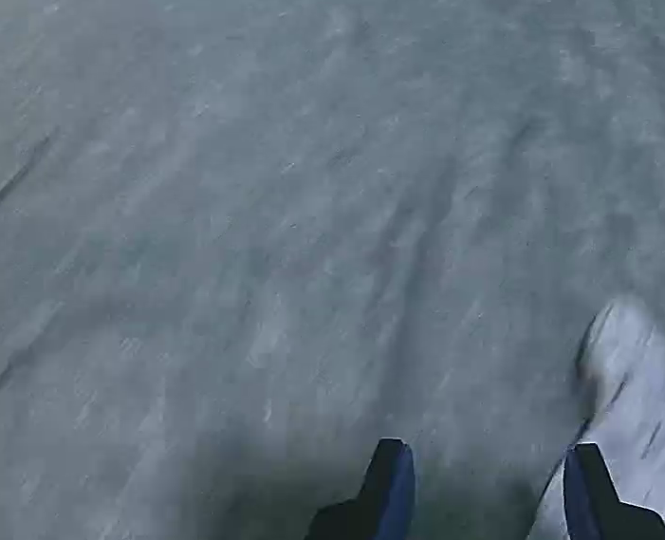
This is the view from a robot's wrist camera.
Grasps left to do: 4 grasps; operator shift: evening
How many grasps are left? There are 4 grasps left to do.
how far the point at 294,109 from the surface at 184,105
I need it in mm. 43 millimeters
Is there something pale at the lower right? Yes, a whitish object.
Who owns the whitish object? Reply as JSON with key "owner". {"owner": "can't tell from the photo"}
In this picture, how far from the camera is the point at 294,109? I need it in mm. 219 millimeters
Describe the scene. A blurry grey-blue surface with darker, crease-like streaks fills most of the view. Two dark gripper fingers reach in from the bottom edge. A pale, whitish object lies at the lower right, partly behind one of the fingers.
